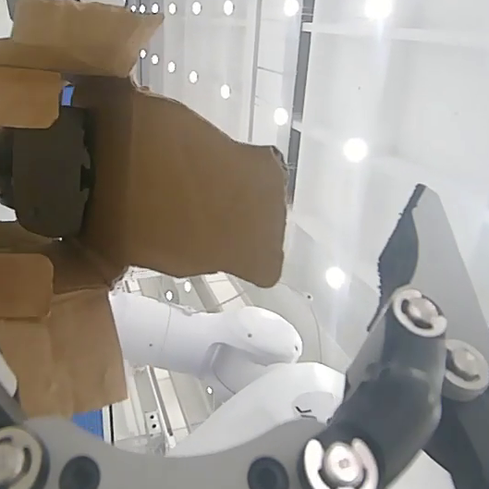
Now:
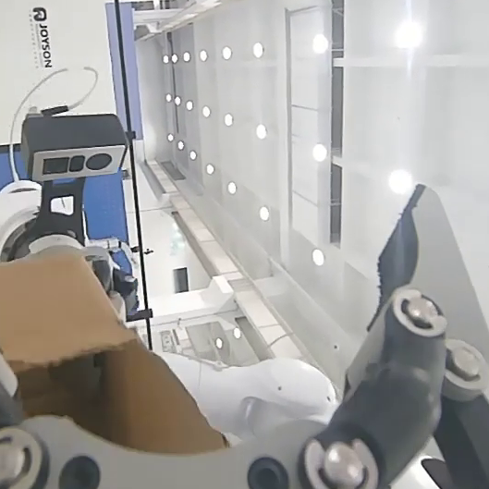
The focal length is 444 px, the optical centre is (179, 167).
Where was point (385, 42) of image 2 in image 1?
[354, 11]
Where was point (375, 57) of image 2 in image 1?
[343, 25]
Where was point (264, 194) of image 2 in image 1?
hidden
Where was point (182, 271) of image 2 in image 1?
hidden
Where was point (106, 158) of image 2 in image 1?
moved
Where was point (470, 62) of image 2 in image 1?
[433, 37]
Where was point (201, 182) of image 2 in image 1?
hidden
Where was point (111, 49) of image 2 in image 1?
out of view
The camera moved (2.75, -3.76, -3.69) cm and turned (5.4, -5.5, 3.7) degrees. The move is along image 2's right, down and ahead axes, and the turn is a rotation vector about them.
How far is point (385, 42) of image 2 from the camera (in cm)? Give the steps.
Match in image 1: (354, 11)
Lens distortion: small
With the camera's turn undone = (354, 11) rotated by (-5.4, 5.5, -3.7) degrees = (390, 39)
Disparity in x = 390 - 385 = 5 px, too small to triangulate
Depth by eye ≈ 507.7 cm
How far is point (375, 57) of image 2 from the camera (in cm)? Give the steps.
Match in image 1: (343, 25)
Lens distortion: small
With the camera's turn undone = (343, 25) rotated by (-5.4, 5.5, -3.7) degrees = (380, 54)
Disparity in x = 380 - 375 = 5 px, too small to triangulate
Depth by eye ≈ 521.6 cm
